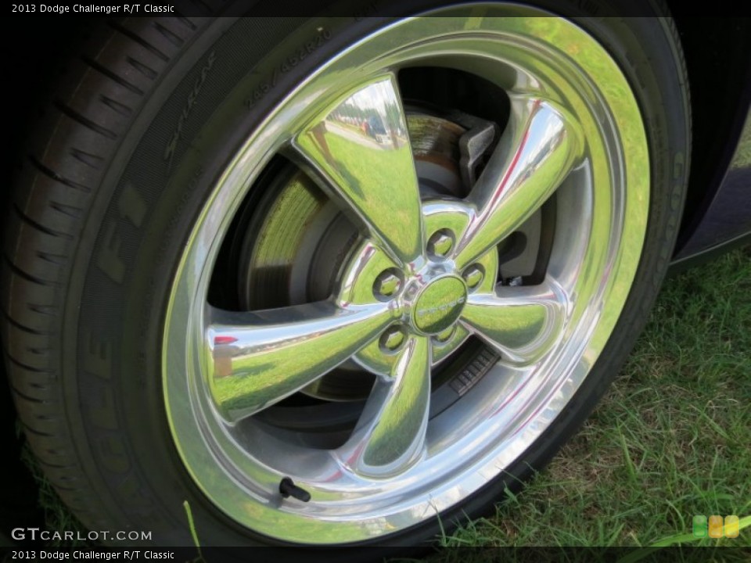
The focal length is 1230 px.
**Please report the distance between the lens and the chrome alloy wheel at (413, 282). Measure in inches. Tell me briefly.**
Roughly 44.5 inches from the viewpoint.

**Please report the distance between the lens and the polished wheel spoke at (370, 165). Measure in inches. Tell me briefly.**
Roughly 41.2 inches from the viewpoint.

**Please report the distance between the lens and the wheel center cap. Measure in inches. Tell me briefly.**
Roughly 45.5 inches from the viewpoint.

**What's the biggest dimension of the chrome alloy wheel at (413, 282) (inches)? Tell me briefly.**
Roughly 21.9 inches at its longest.

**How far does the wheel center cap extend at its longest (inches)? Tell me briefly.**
Roughly 2.5 inches.

